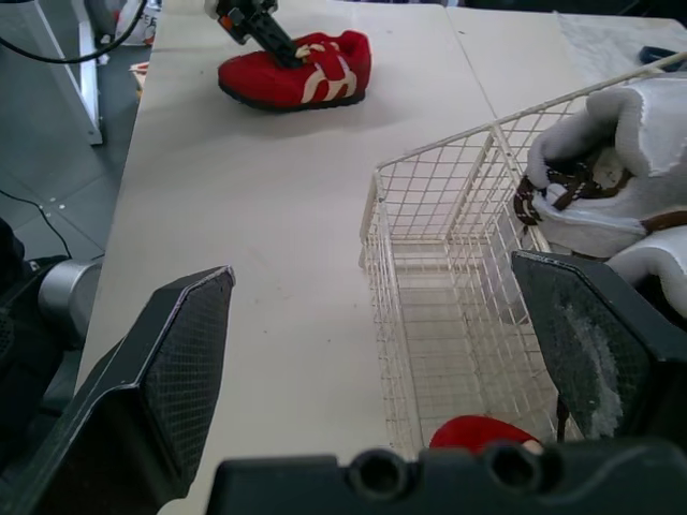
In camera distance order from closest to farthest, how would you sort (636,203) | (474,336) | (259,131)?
(636,203), (474,336), (259,131)

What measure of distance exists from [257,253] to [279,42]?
0.732ft

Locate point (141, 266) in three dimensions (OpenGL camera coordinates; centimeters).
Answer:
(-16.3, -0.7, -32.9)

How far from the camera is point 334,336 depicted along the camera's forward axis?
1.022 ft

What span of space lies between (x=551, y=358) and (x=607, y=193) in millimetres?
113

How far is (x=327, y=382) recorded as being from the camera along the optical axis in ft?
0.96

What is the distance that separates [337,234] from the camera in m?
0.36

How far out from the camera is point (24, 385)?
0.34 meters

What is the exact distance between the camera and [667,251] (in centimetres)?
14.0

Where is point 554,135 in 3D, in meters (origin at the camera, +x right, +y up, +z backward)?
(0.092, 0.054, -0.186)

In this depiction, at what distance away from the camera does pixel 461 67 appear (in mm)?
529

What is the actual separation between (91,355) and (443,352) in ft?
0.82

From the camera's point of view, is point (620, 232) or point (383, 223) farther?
point (383, 223)

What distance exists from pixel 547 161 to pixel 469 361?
0.17 metres

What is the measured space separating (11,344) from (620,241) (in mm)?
414

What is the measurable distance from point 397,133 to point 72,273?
1.138ft

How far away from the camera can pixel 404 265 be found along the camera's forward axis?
13.82 inches

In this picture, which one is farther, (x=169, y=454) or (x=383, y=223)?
(x=383, y=223)

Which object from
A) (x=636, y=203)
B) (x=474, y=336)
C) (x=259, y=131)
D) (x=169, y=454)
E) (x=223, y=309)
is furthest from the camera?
(x=259, y=131)

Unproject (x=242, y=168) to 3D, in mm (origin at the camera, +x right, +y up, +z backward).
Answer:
(-99, 83, -395)

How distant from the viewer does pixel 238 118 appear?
1.421 ft

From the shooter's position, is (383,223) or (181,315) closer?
(181,315)

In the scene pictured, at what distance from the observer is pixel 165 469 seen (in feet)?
0.21
